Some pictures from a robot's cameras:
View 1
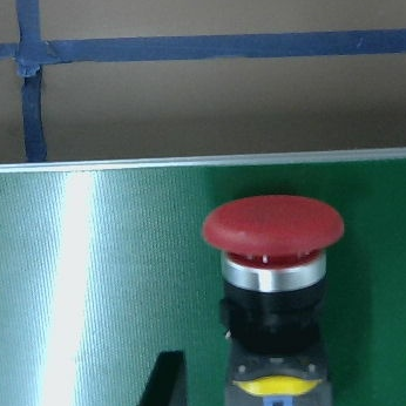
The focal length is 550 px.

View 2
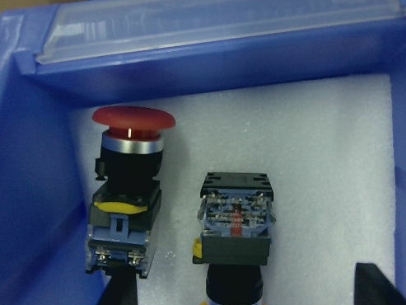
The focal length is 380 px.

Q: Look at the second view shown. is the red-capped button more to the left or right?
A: left
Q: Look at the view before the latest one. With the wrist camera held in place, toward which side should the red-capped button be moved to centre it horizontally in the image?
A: left
